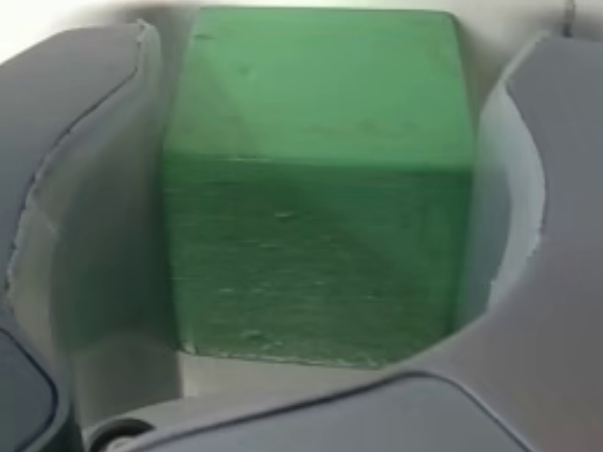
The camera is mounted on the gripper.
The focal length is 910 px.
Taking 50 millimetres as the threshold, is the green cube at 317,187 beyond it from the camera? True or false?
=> True
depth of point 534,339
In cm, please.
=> 7 centimetres
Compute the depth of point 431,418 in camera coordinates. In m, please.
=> 0.06 metres
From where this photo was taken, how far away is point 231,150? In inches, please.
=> 4 inches
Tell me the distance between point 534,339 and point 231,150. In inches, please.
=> 2 inches
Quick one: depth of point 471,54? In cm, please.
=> 15 centimetres
